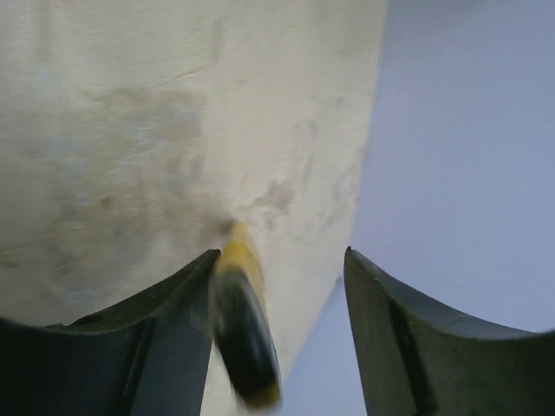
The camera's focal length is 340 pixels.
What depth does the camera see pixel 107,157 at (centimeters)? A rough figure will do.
12 centimeters

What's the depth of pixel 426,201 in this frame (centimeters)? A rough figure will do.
55 centimeters

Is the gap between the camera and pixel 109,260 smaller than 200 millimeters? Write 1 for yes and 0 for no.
1

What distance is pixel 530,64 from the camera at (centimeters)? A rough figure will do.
42 centimeters

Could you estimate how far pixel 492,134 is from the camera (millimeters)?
472 millimeters

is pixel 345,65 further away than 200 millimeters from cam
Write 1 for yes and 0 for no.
1

